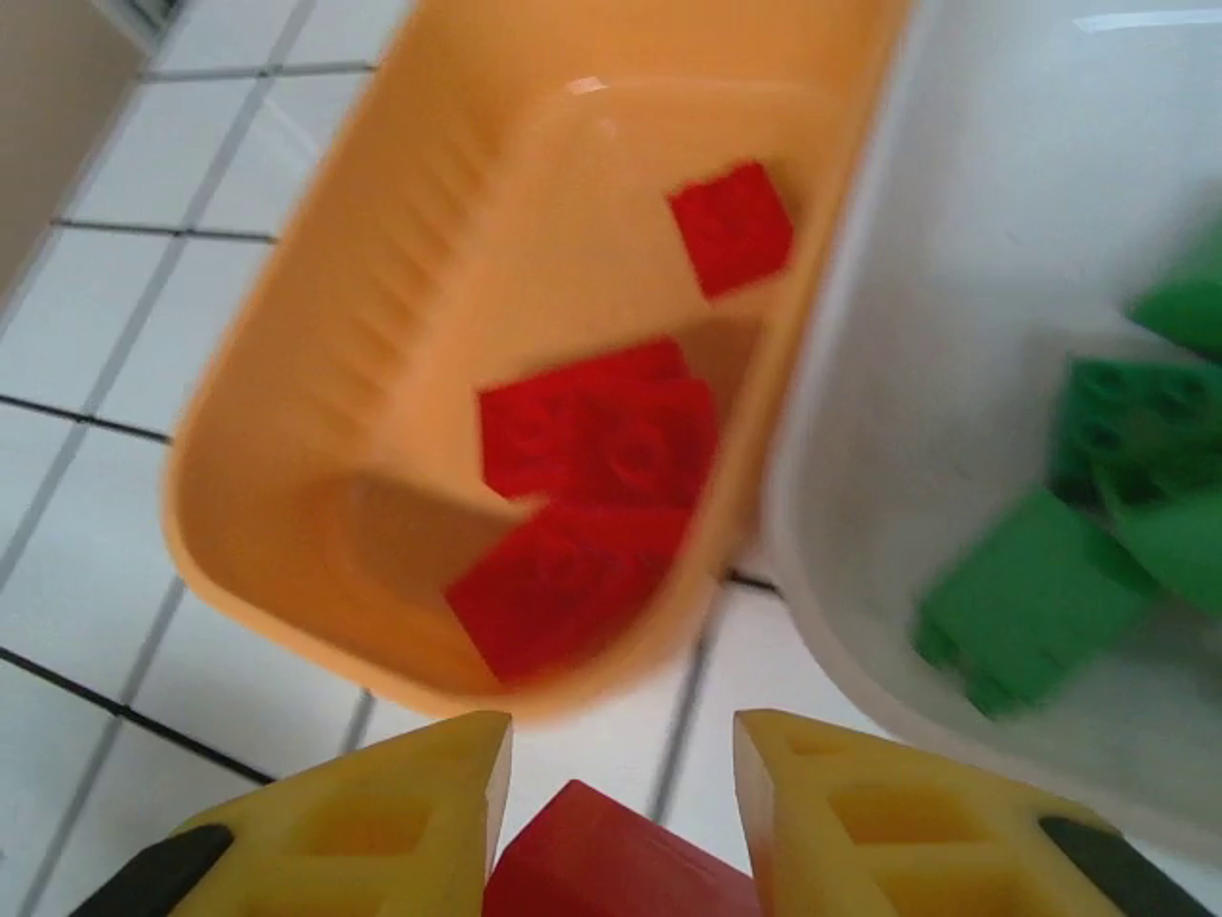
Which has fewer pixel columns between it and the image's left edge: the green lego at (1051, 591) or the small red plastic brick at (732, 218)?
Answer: the small red plastic brick
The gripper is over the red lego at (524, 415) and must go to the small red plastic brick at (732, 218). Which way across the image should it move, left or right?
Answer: right
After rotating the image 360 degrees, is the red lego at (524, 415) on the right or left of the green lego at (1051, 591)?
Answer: left
